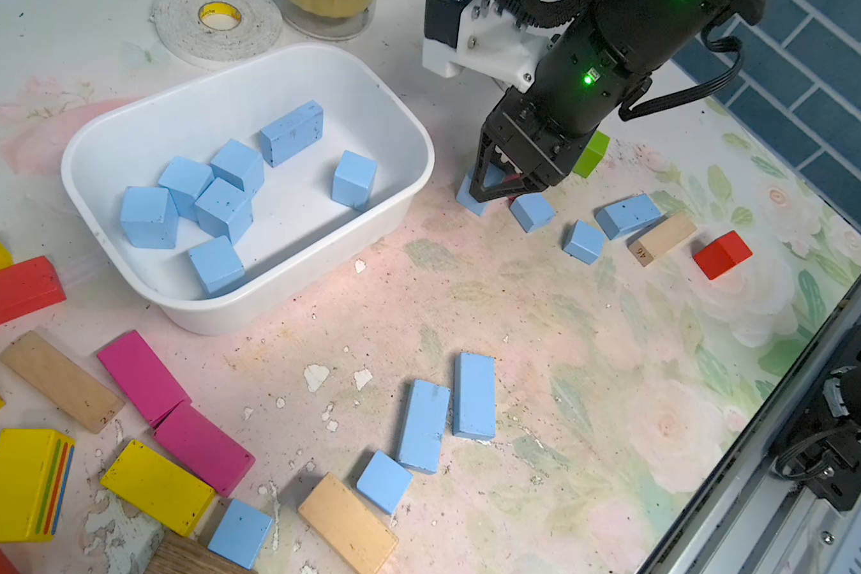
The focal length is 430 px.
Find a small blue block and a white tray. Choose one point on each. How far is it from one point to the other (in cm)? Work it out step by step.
Small blue block: pixel (235, 543), depth ≈ 25.7 cm
White tray: pixel (308, 66), depth ≈ 35.2 cm
Offset in the image plane ≈ 32.5 cm
Depth offset = 35.2 - 25.7 = 9.5 cm
Distance = √(offset in the image plane² + depth offset²) = √(32.5² + 9.5²) = 33.9 cm
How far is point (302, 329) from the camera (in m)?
0.33
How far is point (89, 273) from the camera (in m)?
0.32
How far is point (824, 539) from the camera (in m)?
0.35
